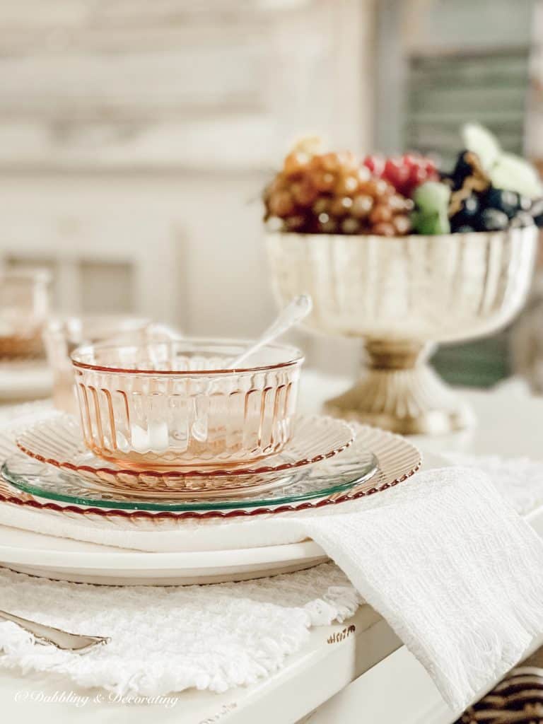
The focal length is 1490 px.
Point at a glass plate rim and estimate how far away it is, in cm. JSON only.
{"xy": [188, 472], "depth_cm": 71.0}
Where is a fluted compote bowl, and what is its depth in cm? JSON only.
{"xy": [406, 309], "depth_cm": 100.5}
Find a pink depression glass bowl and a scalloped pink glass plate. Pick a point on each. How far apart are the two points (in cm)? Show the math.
Pink depression glass bowl: at (184, 395), depth ~ 72.6 cm
Scalloped pink glass plate: at (90, 468), depth ~ 70.1 cm
Gap in the image plane ~ 5.4 cm
Depth gap = 72.6 - 70.1 = 2.5 cm
Total distance = sqrt(gap in the image plane**2 + depth gap**2) = sqrt(5.4**2 + 2.5**2) = 6.0 cm
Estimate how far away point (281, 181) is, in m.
1.03
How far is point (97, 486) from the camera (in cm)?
73.4
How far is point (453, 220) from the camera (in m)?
1.01
